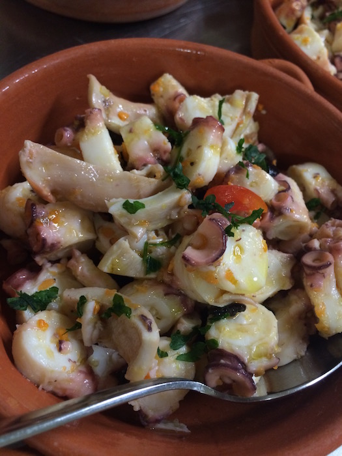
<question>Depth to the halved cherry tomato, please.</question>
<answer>Approx. 25.0 cm</answer>
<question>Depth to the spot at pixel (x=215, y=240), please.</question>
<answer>Approx. 22.9 cm</answer>
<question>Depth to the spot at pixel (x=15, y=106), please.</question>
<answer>Approx. 26.4 cm</answer>
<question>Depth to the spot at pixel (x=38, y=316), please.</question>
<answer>Approx. 23.4 cm</answer>
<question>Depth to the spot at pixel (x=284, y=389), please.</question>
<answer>Approx. 23.9 cm</answer>
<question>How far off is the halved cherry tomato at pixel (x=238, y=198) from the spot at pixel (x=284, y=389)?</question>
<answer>Approx. 7.3 cm</answer>
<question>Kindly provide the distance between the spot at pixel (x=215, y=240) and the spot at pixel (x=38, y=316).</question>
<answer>Approx. 6.9 cm</answer>
